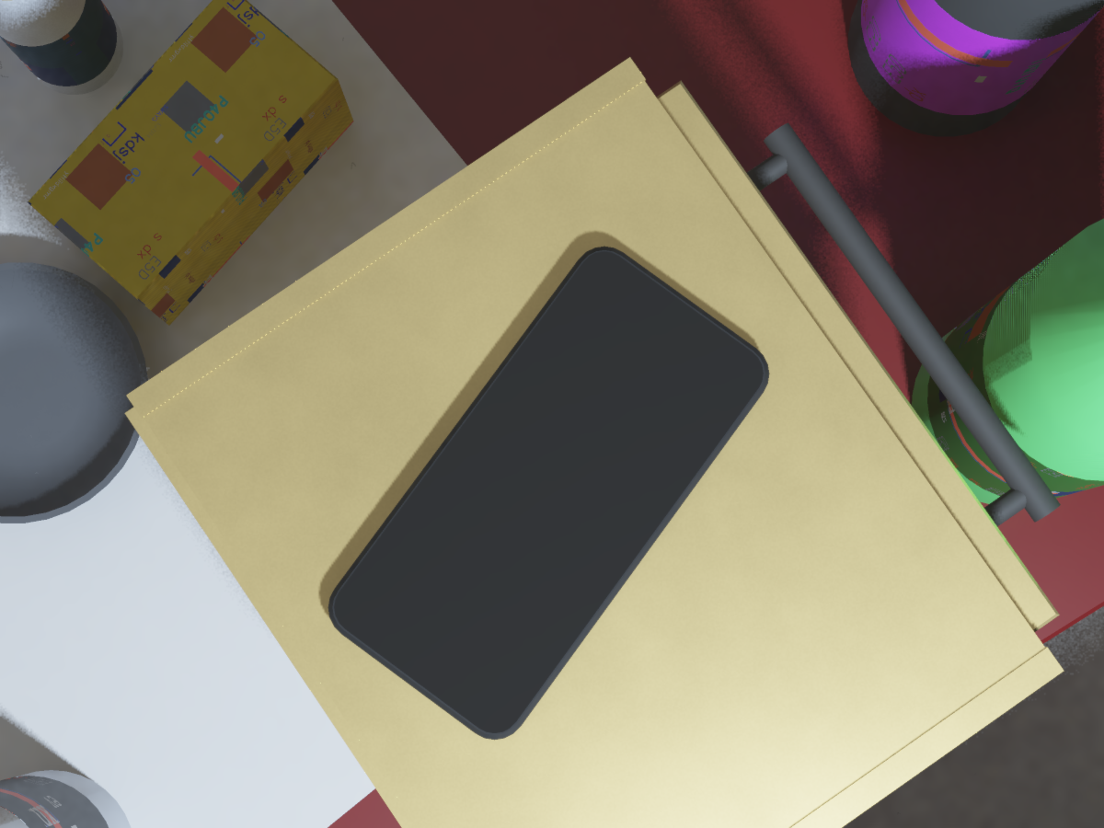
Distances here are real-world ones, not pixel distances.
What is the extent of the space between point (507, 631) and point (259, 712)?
0.320 m

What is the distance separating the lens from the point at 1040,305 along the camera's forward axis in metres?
0.708

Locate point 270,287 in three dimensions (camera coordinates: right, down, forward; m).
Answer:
(-0.128, -0.057, 0.945)

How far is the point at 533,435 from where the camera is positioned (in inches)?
25.23

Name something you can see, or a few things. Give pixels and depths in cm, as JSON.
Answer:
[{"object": "box", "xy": [196, 155], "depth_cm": 87.6}]

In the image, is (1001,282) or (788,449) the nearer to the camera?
(788,449)

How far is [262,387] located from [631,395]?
0.377 feet

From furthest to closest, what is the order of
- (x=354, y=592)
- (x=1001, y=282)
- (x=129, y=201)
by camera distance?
(x=1001, y=282), (x=129, y=201), (x=354, y=592)

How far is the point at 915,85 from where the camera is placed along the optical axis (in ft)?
2.930

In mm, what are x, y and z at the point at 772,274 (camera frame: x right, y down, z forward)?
(69, -44, 655)

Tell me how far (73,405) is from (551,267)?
1.166 feet

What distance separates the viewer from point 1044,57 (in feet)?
2.743

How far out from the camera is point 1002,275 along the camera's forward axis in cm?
94.8

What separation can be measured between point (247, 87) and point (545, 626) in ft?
1.120

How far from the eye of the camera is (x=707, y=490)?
2.124 feet

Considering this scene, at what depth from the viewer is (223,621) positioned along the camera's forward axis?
929 millimetres

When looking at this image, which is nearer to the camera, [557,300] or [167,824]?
[557,300]

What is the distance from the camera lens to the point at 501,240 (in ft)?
2.151
